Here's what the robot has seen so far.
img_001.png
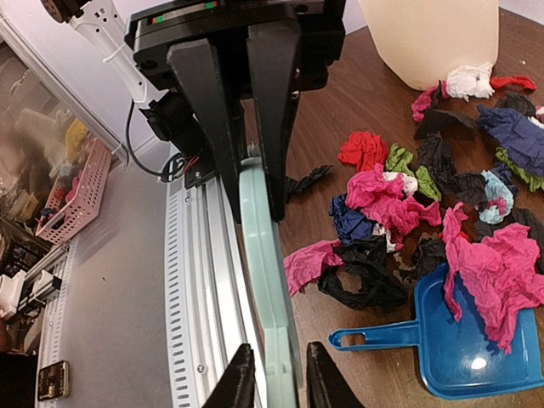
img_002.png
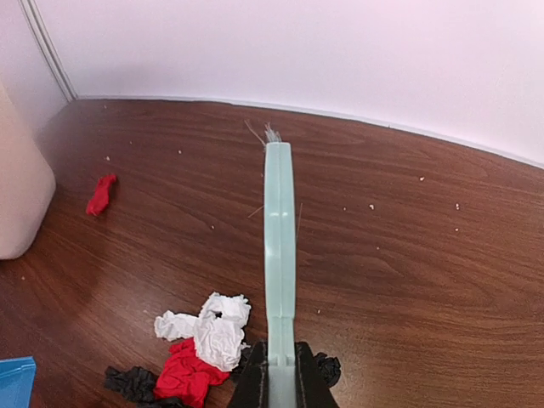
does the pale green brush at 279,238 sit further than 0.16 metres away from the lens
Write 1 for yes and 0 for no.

0

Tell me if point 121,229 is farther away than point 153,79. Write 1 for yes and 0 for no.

0

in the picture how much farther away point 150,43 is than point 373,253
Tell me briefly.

0.175 metres farther.

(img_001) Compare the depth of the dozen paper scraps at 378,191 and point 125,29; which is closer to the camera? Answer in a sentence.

That's the dozen paper scraps at 378,191.

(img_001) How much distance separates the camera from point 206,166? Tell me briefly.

Approximately 0.486 metres.

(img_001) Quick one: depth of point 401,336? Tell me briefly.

Approximately 0.201 metres.

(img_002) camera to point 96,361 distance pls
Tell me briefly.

Looks like 0.224 metres.

